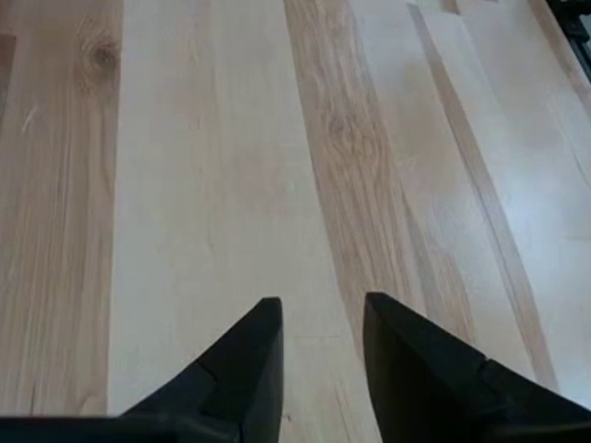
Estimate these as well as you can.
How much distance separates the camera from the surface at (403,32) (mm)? 328 mm
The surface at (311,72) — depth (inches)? 10.9 in
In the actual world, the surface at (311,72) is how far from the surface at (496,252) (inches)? 5.3 in
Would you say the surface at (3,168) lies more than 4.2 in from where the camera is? Yes
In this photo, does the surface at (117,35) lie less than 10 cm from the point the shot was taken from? No
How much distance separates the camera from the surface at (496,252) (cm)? 26.0 cm
